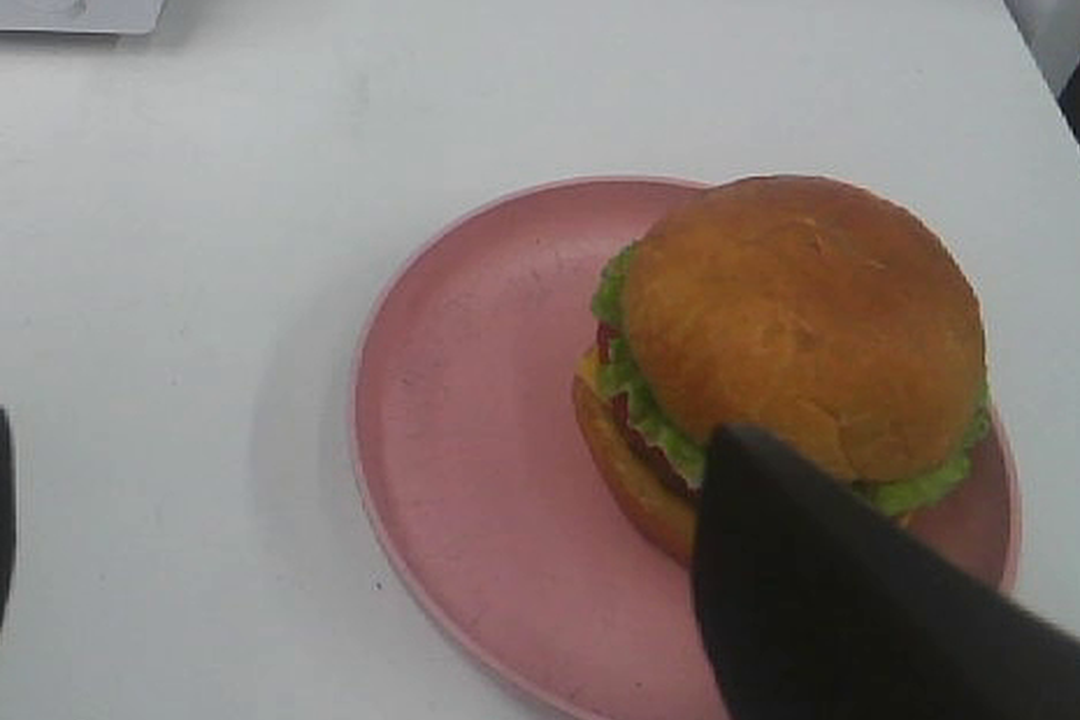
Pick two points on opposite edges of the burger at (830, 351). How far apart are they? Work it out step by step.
Actual size ≈ 11.1 cm
Edges: (575, 394), (982, 327)
Size in pixels = sqrt((982 - 575)^2 + (394 - 327)^2) = 412 px
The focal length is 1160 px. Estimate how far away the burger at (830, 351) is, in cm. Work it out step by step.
Depth = focal length * actual size / size in pixels = 1160 * 11.1 / 412 = 31.3 cm
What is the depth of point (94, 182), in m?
0.496
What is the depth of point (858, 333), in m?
0.293
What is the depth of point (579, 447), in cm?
37.8
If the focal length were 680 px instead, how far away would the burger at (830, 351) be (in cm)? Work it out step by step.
Depth = focal length * actual size / size in pixels = 680 * 11.1 / 412 = 18.3 cm
